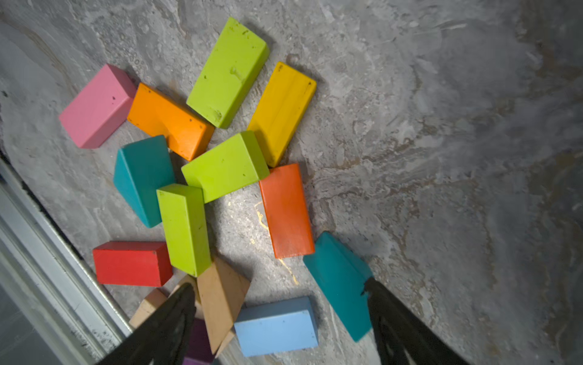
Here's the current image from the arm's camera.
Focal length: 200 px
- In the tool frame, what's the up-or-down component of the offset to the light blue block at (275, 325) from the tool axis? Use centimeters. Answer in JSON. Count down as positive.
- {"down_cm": 7.3}
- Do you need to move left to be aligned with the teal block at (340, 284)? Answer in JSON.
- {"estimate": false}
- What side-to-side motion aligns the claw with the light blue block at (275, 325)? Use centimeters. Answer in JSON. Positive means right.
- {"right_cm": -0.6}
